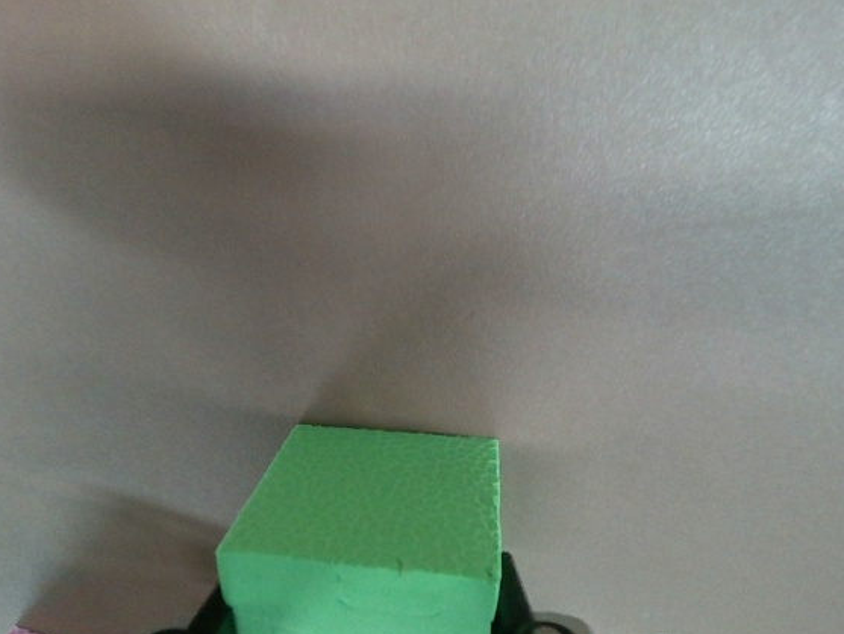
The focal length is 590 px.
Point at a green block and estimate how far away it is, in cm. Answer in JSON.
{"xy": [358, 558], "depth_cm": 11.9}
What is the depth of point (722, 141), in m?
0.133
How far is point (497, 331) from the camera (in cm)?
15.6
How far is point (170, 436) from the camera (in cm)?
18.2
